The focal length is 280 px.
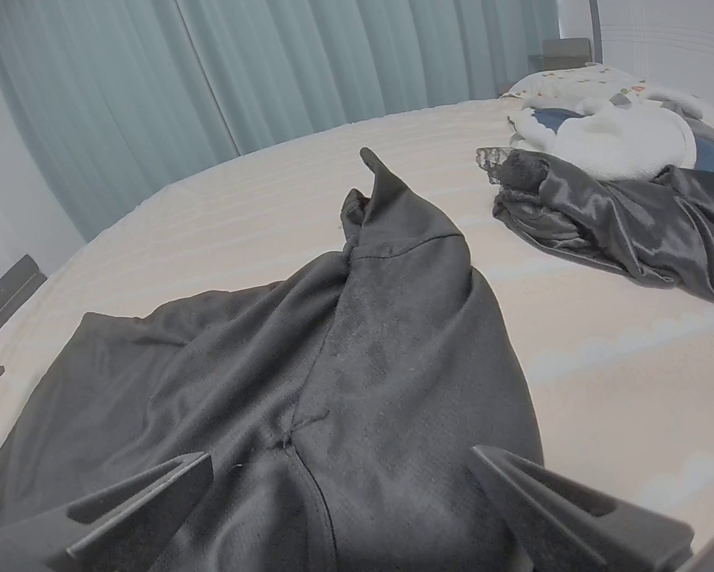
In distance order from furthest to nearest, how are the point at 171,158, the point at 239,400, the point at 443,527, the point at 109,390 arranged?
the point at 171,158 → the point at 109,390 → the point at 239,400 → the point at 443,527

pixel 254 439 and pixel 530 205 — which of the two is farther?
pixel 530 205

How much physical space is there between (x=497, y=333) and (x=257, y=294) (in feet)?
0.54

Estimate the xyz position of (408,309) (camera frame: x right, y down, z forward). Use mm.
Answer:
(28, 13, 153)

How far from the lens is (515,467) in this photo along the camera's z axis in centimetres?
6.8

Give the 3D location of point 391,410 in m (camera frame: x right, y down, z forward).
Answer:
(0.015, 0.052, 0.112)

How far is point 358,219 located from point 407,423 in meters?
0.19

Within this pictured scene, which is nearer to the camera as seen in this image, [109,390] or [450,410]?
[450,410]

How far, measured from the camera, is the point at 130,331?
0.21m

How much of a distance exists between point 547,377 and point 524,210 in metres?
0.14

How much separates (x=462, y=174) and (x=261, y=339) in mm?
313

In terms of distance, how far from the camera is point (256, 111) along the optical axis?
126.3cm

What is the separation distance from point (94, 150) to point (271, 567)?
230.2cm

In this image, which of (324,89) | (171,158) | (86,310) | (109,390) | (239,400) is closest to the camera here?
(239,400)

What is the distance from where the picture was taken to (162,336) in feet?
0.62

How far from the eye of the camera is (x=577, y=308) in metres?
0.15

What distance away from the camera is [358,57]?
3.631 ft

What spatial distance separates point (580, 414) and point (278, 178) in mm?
572

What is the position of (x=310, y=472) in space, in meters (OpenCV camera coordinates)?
(-0.018, 0.077, 0.101)

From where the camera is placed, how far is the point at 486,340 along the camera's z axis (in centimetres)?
12.3

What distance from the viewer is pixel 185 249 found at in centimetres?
36.4

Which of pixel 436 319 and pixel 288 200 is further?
pixel 288 200

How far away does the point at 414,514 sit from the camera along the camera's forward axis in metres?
0.08
